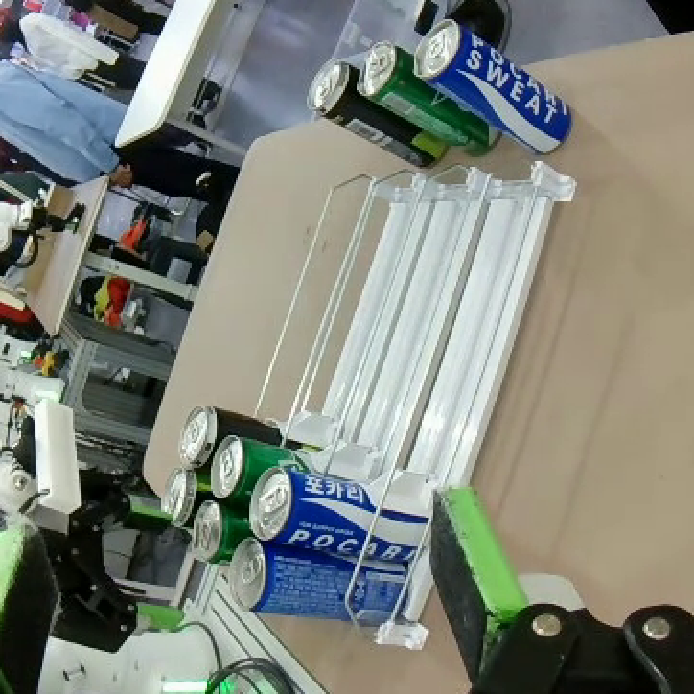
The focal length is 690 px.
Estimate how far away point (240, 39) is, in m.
4.42
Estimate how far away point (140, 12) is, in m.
3.99
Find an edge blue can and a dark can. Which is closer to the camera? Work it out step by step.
Edge blue can: at (464, 66), depth ≈ 48.7 cm
Dark can: at (336, 98), depth ≈ 59.9 cm
Depths: 48.7 < 59.9
Closer: edge blue can
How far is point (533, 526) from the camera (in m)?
0.45
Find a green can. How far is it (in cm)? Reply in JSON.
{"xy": [392, 85], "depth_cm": 56.1}
